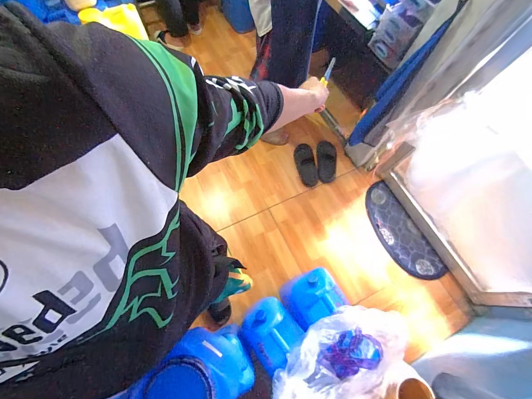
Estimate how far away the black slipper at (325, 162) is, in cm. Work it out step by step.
Edge pixels: (324, 140), (328, 183)
Actual span parallel to the image plane ≈ 24.6 cm
Apparent span = √((328 − 324)² + (183 − 140)²) = 43 px
Focal length ≈ 250 px
Depth = focal length × actual span ÷ apparent span = 250 × 24.6 ÷ 43 = 143.0 cm
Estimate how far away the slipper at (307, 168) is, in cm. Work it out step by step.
Edge pixels: (300, 143), (311, 187)
Actual span parallel to the image plane ≈ 26.5 cm
Apparent span = √((311 − 300)² + (187 − 143)²) = 45 px
Depth = focal length × actual span ÷ apparent span = 250 × 26.5 ÷ 45 = 147.2 cm
